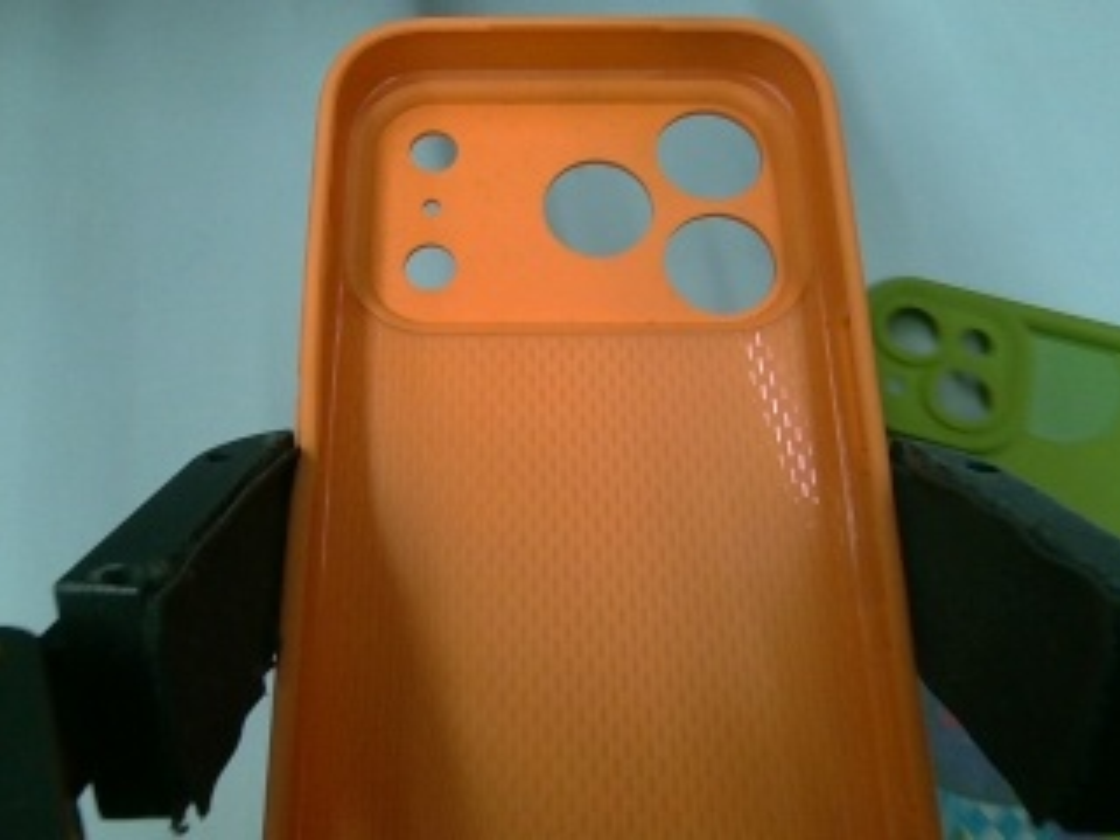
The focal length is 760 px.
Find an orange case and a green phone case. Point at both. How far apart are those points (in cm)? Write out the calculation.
Orange case: pixel (596, 656), depth ≈ 8.6 cm
Green phone case: pixel (1034, 386), depth ≈ 16.6 cm
Difference across the image ≈ 11.1 cm
Depth difference = 16.6 - 8.6 = 8.0 cm
Straight-line distance = √(difference across the image² + depth difference²) = √(11.1² + 8.0²) = 13.7 cm
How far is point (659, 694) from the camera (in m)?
0.08
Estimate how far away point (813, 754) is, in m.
0.08
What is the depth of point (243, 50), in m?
0.22
